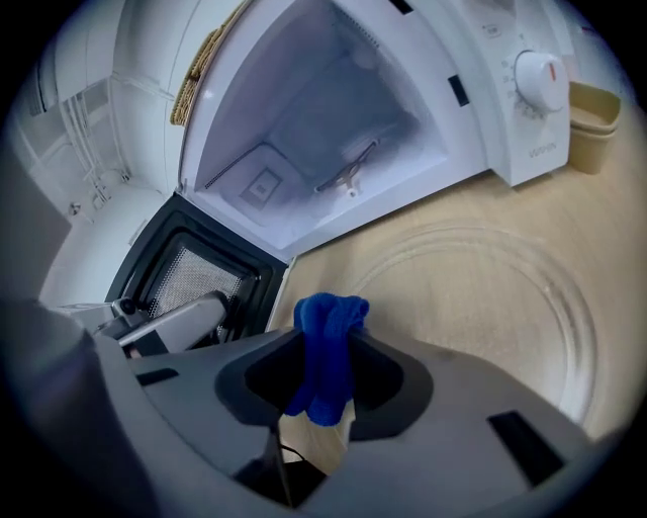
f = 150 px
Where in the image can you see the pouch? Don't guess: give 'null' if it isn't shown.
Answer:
null
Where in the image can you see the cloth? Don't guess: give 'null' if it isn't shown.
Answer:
(325, 333)
